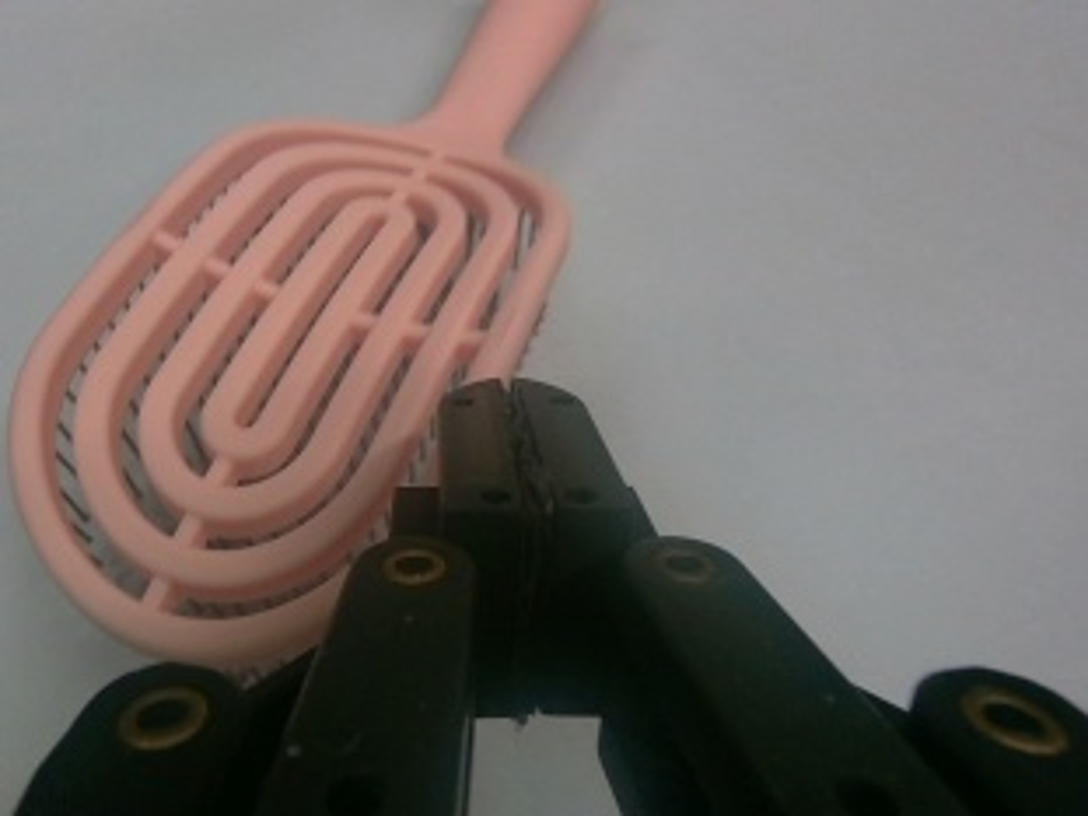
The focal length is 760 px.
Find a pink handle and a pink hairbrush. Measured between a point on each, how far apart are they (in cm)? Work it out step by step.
Pink handle: at (467, 110), depth ≈ 17.5 cm
Pink hairbrush: at (323, 281), depth ≈ 13.3 cm
Gap across the image ≈ 5.4 cm
Depth gap = 17.5 - 13.3 = 4.2 cm
Total distance = sqrt(gap across the image^2 + depth gap^2) = sqrt(5.4^2 + 4.2^2) = 6.8 cm
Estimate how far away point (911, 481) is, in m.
0.153
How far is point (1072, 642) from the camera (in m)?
0.136
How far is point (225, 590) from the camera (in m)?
0.094
